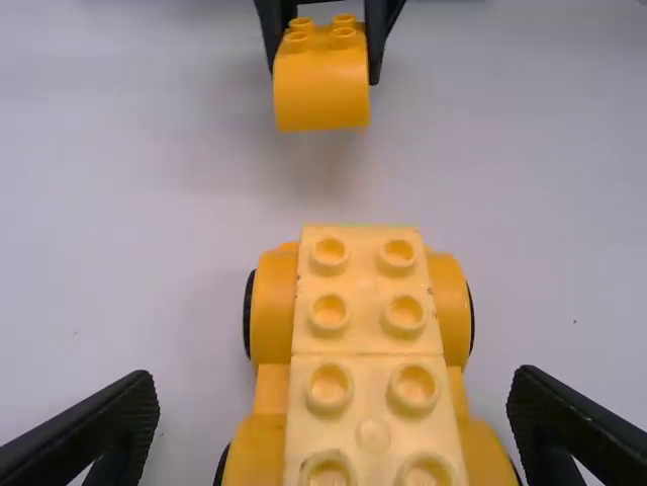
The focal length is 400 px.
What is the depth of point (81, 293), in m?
0.136
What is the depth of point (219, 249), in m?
0.150
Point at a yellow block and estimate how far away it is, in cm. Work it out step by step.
Pixel: (319, 61)
Edge pixels: (273, 74), (367, 69)
Span in pixels = √((367 - 273)² + (74 - 69)²) = 94 px
Real span ≈ 3.2 cm
Distance from the camera = focal length × real span / span in pixels = 400 × 3.2 / 94 = 13.6 cm
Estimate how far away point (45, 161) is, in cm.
18.1
